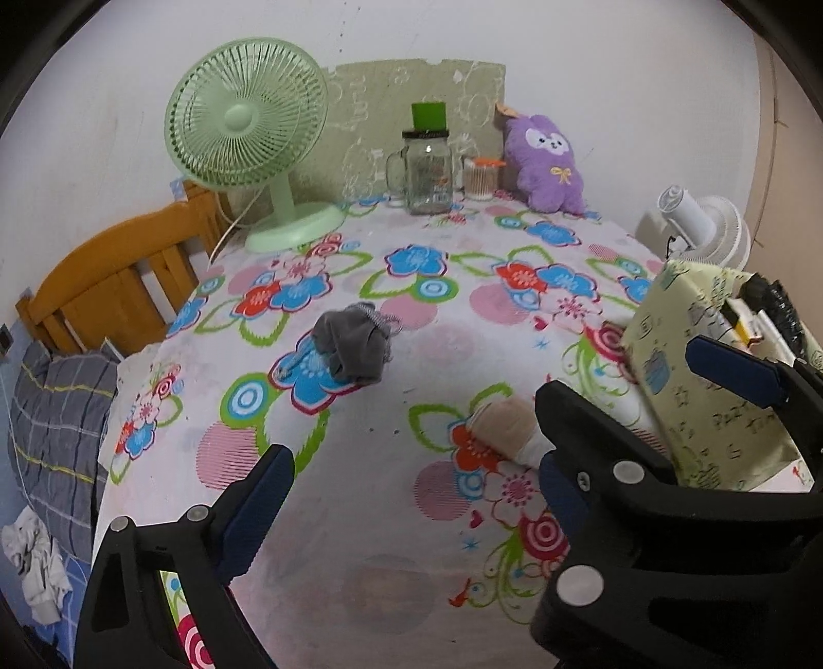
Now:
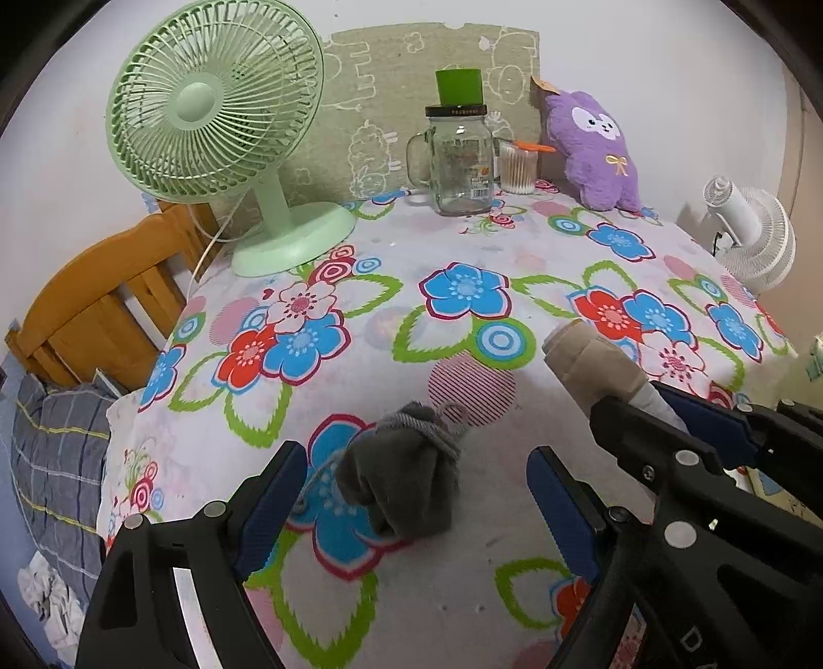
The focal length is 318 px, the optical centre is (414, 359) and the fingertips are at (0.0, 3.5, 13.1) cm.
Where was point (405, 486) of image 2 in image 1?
[351, 335]
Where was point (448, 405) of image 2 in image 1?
[389, 317]
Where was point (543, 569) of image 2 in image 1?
[443, 412]
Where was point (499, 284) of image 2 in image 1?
[441, 257]
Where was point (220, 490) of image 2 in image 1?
[229, 374]
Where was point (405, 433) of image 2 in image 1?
[354, 310]
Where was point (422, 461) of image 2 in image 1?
[363, 326]
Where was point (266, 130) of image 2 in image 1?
[285, 144]
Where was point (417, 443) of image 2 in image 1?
[362, 316]
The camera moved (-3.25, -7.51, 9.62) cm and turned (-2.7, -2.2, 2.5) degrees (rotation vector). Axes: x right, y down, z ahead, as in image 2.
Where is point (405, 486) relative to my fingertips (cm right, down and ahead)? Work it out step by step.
In image 1: (351, 335)
Lens distortion: small
With the camera's turn undone = (351, 335) rotated by (2.7, 2.2, -2.5) degrees = (362, 323)
Parallax in y = 323 - 486 = -163 px
Pixels from centre = 323 - 359 = -36 px
Depth = (focal length × move down - pixels from centre × move ahead) / parallax = (318 × (-7.51) - (-36) × 9.62) / (-163) = (-2388.18 - (-346.32)) / (-163) = -2041.86 / (-163) = 12.5 cm
Right of the camera ≈ -0.4 cm
Down from the camera ≈ 5.3 cm
From the fingertips = (right, down, depth) - fingertips = (-0.4, 5.3, 12.5) - (0.0, 3.5, 13.1) = (-0.4, 1.8, -0.6) cm
Is that point where the fingertips would close? maybe
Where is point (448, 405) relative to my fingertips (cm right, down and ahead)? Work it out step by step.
In image 1: (389, 317)
Lens distortion: small
With the camera's turn undone = (389, 317) rotated by (2.7, 2.2, -2.5) degrees = (399, 303)
Parallax in y = 303 - 405 = -102 px
Pixels from centre = 303 - 359 = -56 px
Depth = (focal length × move down - pixels from centre × move ahead) / parallax = (318 × (-7.51) - (-56) × 9.62) / (-102) = (-2388.18 - (-538.72)) / (-102) = -1849.46 / (-102) = 18.1 cm
Right of the camera = (x - centre x) × depth / focal length = (448 - 414) × 18.1 / 318 = 1.9 cm
Down from the camera = (y - centre y) × depth / focal length = (405 - 359) × 18.1 / 318 = 2.6 cm
From the fingertips = (right, down, depth) - fingertips = (1.9, 2.6, 18.1) - (0.0, 3.5, 13.1) = (1.9, -0.9, 5.0) cm
Is that point where the fingertips would close? no
